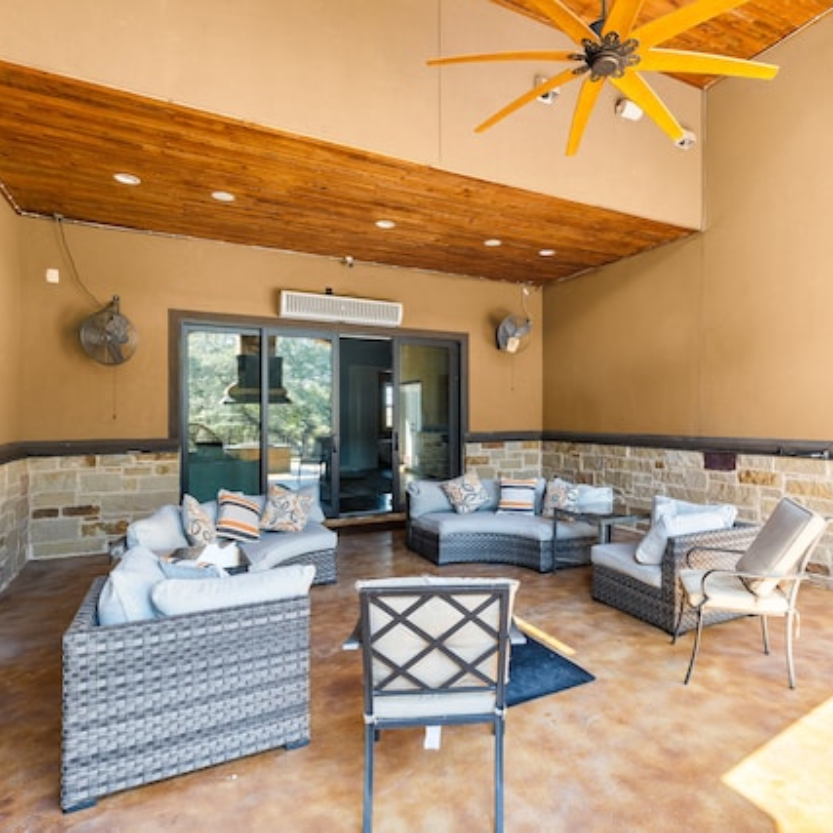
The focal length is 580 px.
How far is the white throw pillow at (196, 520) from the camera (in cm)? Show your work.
Opposite edges: (190, 494), (202, 546)
Real size ≈ 38.1 cm
Size in the image = √((202 - 190)² + (546 - 494)²) = 53 px
Distance = focal length × real size / size in the image = 580 × 38.1 / 53 = 416.9 cm
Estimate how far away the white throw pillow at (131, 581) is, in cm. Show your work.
Opposite edges: (132, 548), (132, 623)
Real size ≈ 27.3 cm
Size in the image = 623 - 548 = 75 px
Distance = focal length × real size / size in the image = 580 × 27.3 / 75 = 211.1 cm
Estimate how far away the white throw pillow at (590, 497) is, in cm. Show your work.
Opposite edges: (572, 502), (614, 502)
Real size ≈ 39.4 cm
Size in the image = 614 - 572 = 42 px
Distance = focal length × real size / size in the image = 580 × 39.4 / 42 = 544.1 cm
